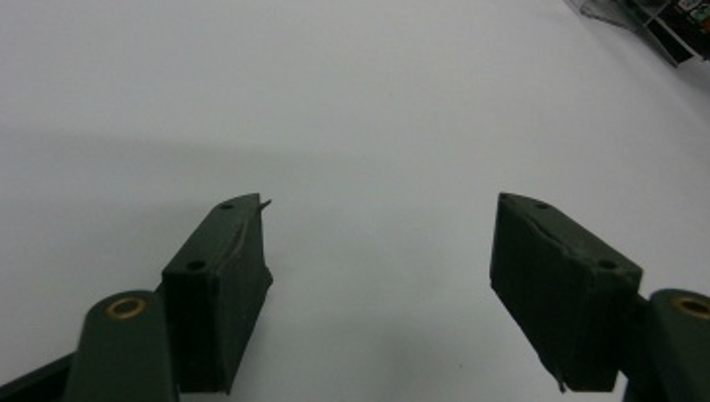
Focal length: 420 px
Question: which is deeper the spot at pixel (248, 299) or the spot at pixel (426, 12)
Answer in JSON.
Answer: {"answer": "spot at pixel (426, 12)"}

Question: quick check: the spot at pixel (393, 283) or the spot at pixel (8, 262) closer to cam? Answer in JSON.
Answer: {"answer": "spot at pixel (8, 262)"}

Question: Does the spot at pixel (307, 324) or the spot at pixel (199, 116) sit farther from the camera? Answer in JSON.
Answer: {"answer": "spot at pixel (199, 116)"}

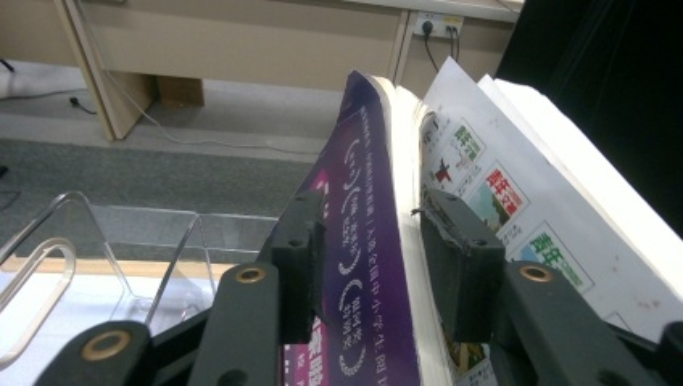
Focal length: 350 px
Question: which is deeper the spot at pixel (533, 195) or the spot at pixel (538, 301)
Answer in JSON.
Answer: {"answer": "spot at pixel (533, 195)"}

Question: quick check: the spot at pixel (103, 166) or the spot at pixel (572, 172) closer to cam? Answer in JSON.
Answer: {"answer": "spot at pixel (572, 172)"}

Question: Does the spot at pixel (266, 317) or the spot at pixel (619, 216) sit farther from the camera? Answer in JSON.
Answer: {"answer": "spot at pixel (619, 216)"}

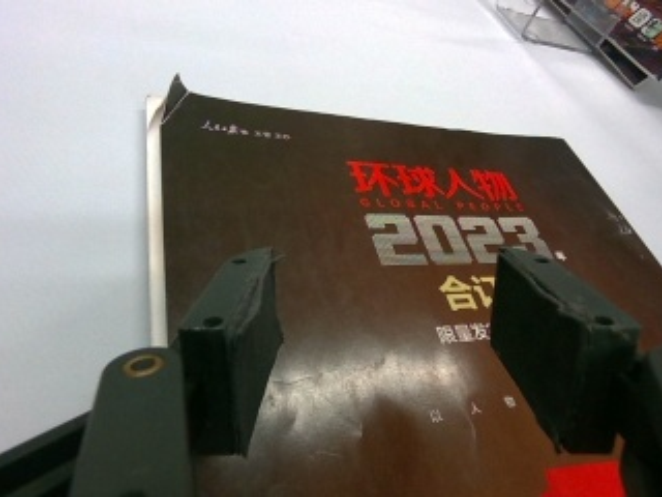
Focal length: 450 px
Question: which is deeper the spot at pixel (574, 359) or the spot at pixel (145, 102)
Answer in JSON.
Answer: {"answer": "spot at pixel (145, 102)"}

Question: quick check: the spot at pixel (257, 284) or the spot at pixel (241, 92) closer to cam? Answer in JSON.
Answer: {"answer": "spot at pixel (257, 284)"}

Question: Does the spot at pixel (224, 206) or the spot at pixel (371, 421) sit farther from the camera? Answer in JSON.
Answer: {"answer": "spot at pixel (224, 206)"}

